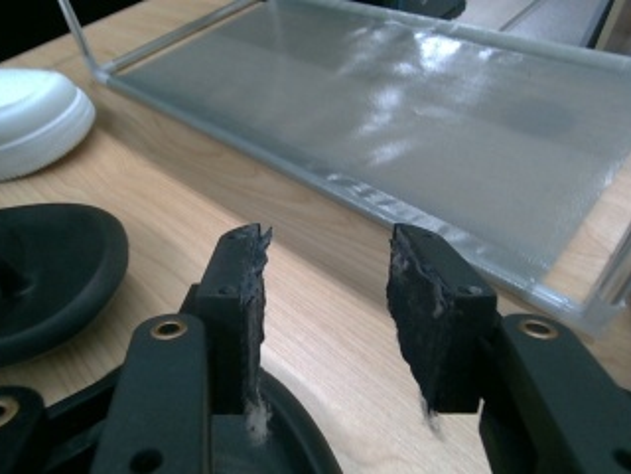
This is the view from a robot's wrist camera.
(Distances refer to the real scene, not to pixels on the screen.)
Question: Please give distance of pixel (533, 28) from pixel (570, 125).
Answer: I get 187.8 cm.

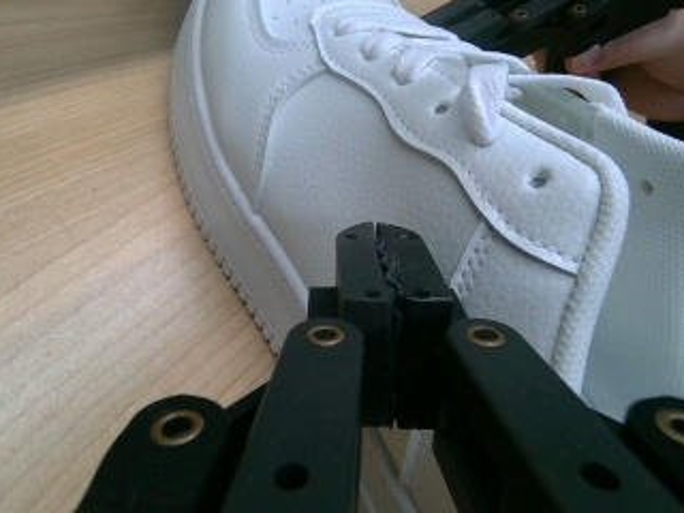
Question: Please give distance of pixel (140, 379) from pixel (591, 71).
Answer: I get 23.5 cm.

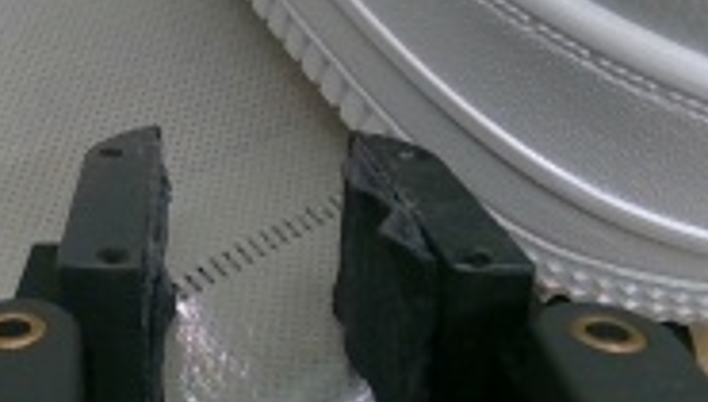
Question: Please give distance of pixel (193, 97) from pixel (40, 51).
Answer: I get 2.7 cm.

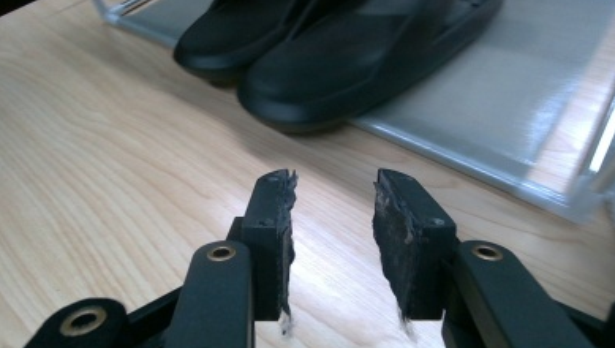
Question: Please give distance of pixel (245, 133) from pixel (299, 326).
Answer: I get 14.3 cm.

